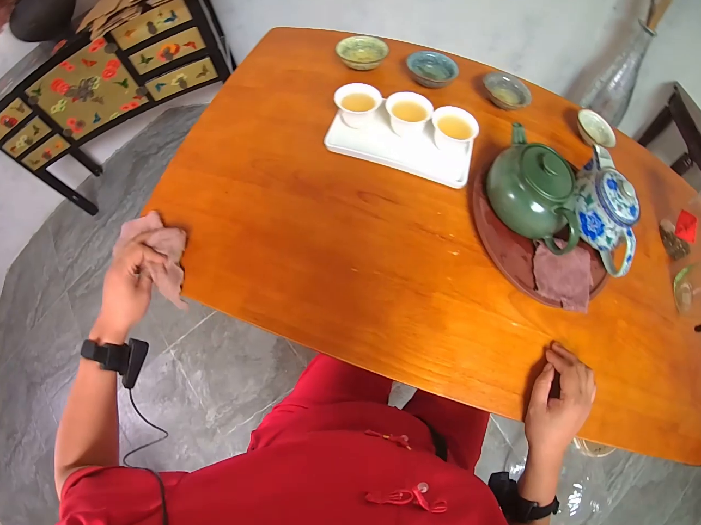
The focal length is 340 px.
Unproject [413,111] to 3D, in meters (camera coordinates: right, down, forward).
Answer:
(0.092, -0.210, 0.431)

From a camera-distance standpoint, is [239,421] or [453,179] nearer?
[453,179]

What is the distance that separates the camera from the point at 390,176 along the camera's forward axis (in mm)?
467

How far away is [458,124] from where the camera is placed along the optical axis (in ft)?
1.366

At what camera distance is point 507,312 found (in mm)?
397

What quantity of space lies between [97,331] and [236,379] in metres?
0.808

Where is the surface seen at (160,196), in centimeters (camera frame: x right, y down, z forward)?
(-28.9, -10.8, 45.3)

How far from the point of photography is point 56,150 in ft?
2.736

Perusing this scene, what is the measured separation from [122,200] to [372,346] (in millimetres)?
1501

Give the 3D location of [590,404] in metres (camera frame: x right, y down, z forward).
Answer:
(0.320, 0.171, 0.322)

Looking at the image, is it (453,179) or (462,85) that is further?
(462,85)

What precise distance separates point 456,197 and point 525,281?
148 millimetres

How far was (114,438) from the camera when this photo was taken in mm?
299

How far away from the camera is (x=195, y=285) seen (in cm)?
40.5

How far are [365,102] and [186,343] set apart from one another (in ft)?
3.421

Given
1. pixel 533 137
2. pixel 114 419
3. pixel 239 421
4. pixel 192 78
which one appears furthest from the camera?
pixel 239 421

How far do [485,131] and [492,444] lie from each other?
105.5 centimetres

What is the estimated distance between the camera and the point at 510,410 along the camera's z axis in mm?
355

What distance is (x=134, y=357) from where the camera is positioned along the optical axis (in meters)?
0.364

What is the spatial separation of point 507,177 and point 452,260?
130mm

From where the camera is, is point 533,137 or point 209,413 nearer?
point 533,137

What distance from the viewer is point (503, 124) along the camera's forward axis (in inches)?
19.61

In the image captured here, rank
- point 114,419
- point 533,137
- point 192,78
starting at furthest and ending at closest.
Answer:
point 192,78 → point 533,137 → point 114,419
